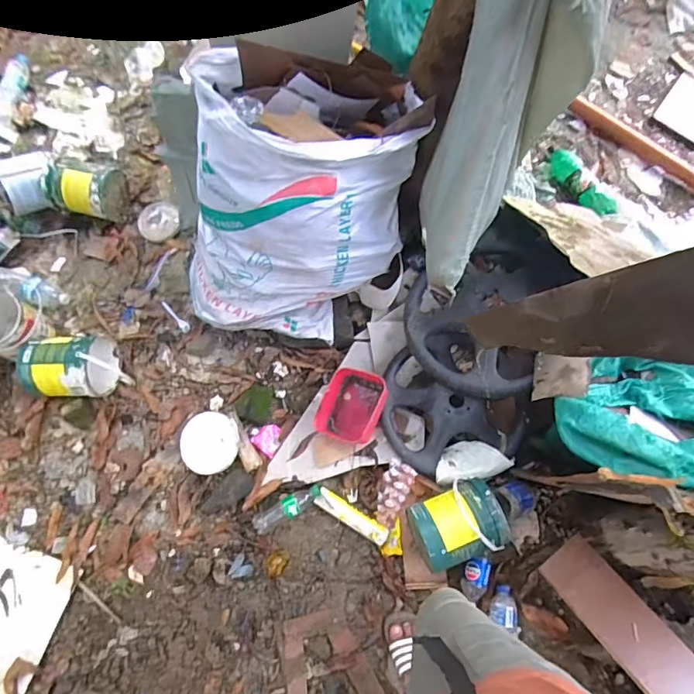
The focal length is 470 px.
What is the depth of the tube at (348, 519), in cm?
128.7
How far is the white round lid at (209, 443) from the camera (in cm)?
135.6
